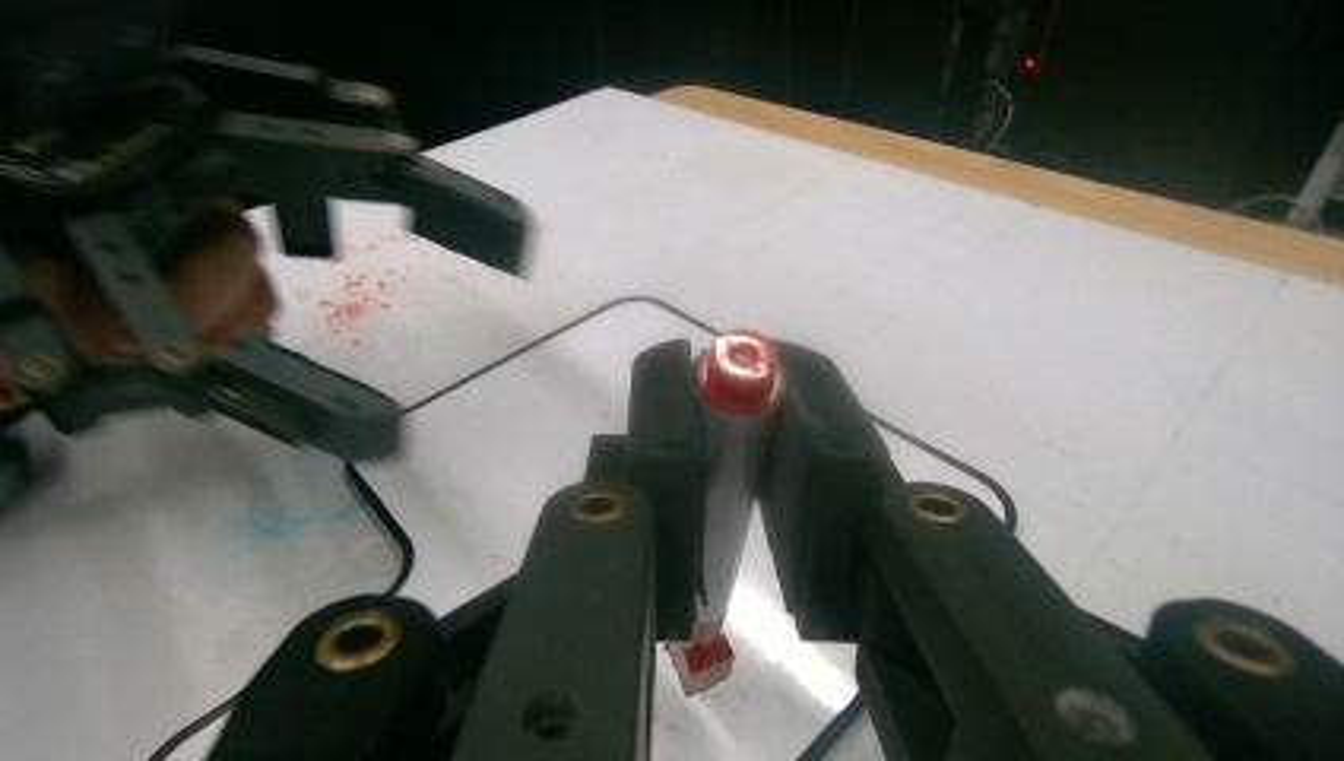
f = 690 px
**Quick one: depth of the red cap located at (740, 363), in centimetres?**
Roughly 9.2 cm.

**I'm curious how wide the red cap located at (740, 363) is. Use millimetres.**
Roughly 11 mm.

